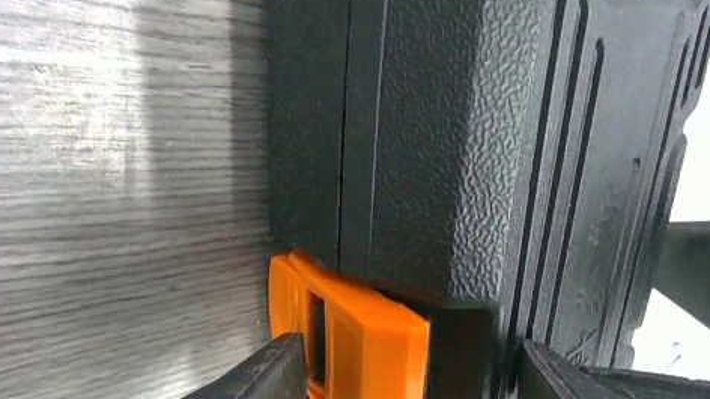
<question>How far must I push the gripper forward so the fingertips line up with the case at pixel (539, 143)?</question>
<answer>1.6 cm</answer>
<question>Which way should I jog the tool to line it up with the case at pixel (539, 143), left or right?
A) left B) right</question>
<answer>B)</answer>
